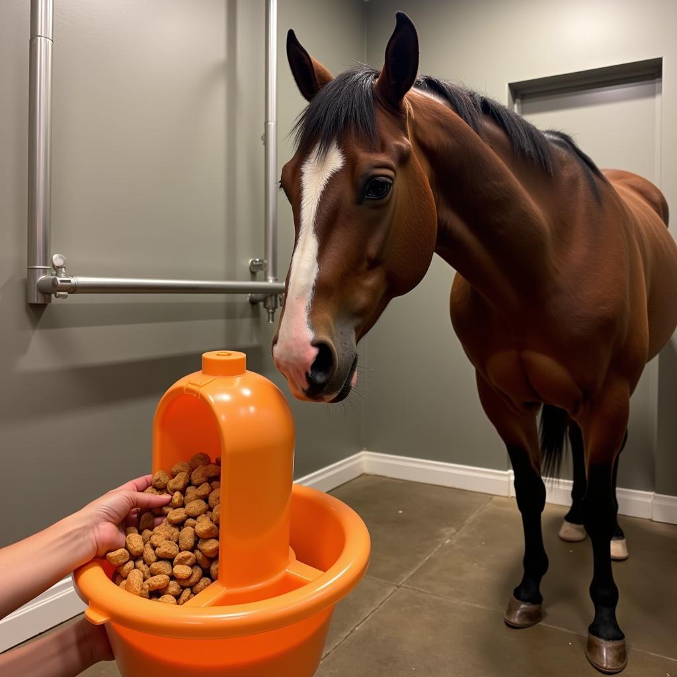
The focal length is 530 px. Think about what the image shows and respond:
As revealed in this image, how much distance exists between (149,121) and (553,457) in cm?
161

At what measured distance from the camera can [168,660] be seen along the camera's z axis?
516 millimetres

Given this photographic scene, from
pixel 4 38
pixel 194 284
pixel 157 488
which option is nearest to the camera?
pixel 157 488

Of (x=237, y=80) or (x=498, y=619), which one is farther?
(x=237, y=80)

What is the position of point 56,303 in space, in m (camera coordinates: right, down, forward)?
(-0.67, -0.08, 1.24)

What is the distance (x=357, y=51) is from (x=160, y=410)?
216cm

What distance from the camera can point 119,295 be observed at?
1379mm

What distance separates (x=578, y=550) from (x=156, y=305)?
1500 mm

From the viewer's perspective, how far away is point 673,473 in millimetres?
1876

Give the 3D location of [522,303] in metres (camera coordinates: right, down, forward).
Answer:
(0.38, -0.07, 1.08)

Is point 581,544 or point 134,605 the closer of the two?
point 134,605

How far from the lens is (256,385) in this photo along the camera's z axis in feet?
2.15

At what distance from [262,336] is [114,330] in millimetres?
576

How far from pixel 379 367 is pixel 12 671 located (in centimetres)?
193

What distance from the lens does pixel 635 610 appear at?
132 centimetres

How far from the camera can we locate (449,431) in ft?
7.44

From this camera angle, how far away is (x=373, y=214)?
740 millimetres

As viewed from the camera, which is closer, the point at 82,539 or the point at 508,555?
the point at 82,539

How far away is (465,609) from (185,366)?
39.7 inches

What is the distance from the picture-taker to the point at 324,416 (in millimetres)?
2176

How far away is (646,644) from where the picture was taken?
1.18m

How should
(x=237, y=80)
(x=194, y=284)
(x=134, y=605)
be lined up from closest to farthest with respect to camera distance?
1. (x=134, y=605)
2. (x=194, y=284)
3. (x=237, y=80)

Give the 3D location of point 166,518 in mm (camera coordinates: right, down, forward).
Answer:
(-229, 240, 702)
